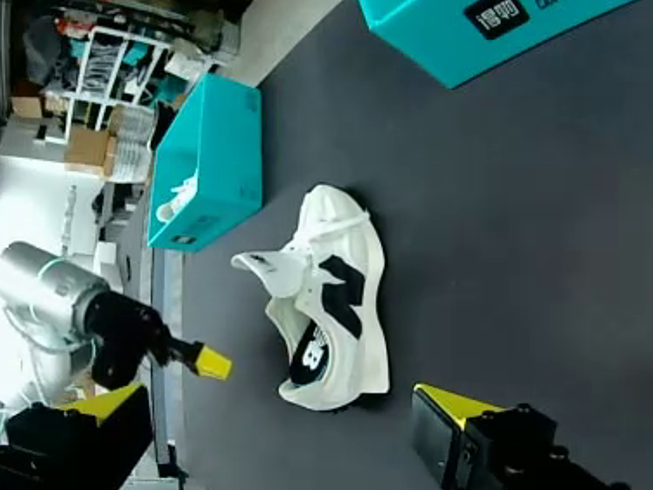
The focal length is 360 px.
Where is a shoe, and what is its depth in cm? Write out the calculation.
Pixel: (321, 281)
Edge pixels: (270, 318), (379, 279)
Size in pixels = √((379 - 270)² + (318 - 279)²) = 116 px
Real size ≈ 14.0 cm
Depth = focal length · real size / size in pixels = 360 · 14.0 / 116 = 43.4 cm
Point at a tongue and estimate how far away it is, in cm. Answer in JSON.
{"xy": [279, 269], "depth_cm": 39.2}
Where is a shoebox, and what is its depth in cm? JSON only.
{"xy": [213, 139], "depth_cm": 66.6}
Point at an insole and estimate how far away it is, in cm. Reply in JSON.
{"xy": [314, 350], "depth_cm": 41.1}
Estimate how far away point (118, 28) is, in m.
2.62
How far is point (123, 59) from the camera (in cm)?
303.5
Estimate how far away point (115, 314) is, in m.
0.41
